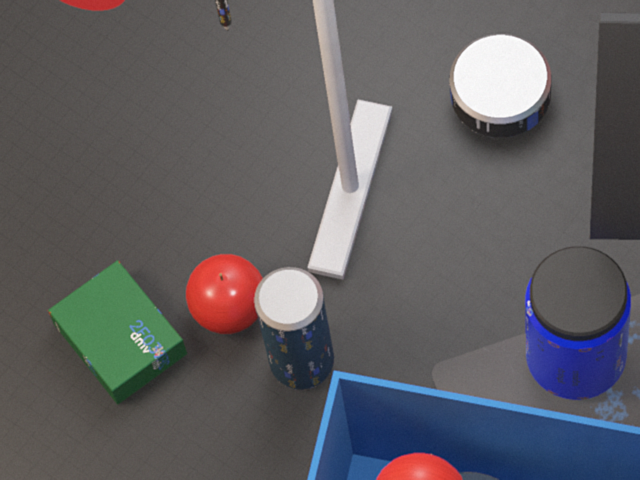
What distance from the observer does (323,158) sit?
2.239 meters

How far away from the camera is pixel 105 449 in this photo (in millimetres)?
2145

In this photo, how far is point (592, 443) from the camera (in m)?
1.975

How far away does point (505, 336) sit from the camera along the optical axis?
2.160m

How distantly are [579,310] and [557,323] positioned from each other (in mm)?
20

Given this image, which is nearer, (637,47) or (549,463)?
(637,47)

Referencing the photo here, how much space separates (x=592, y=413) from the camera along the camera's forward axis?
212.4cm

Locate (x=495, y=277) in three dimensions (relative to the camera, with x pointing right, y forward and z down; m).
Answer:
(0.144, 2.182, 0.031)

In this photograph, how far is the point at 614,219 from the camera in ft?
6.730

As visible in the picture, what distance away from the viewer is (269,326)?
2.040m

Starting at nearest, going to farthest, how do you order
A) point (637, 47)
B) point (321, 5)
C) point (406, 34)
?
point (637, 47), point (321, 5), point (406, 34)

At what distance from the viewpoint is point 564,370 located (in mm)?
2070

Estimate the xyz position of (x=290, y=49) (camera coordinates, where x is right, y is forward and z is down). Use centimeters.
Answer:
(-2.5, 228.4, -16.4)

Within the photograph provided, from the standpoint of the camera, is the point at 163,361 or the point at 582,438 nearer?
the point at 582,438

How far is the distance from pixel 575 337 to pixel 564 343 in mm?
15

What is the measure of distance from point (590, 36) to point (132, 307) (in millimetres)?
459
